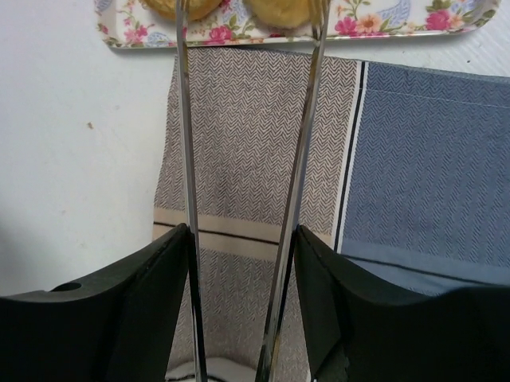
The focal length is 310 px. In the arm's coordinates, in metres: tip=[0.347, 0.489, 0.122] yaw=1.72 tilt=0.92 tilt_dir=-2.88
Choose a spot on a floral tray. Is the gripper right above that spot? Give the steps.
Floral tray: pixel (126, 25)
Going straight down, the gripper lands at: (265, 219)
Offset right in the image ≈ -0.117 m
Offset up in the image ≈ 0.160 m
Image right, in the arm's axes = (cos(yaw), sin(yaw)) = (cos(1.72), sin(1.72)) = (-0.149, 0.989)
Image up, in the arm's axes = (-sin(yaw), cos(yaw)) = (-0.989, -0.149)
Move = offset right · image right + offset up · image up = -0.117 · (-0.149, 0.989) + 0.160 · (-0.989, -0.149) = (-0.141, -0.140) m
Goal = tip + move = (0.347, 0.489) + (-0.141, -0.140) = (0.206, 0.349) m
Length of the move = √((-0.141)² + (-0.140)²) = 0.199 m
Lined up (within 0.02 m)? 0.199 ≥ 0.02, so no
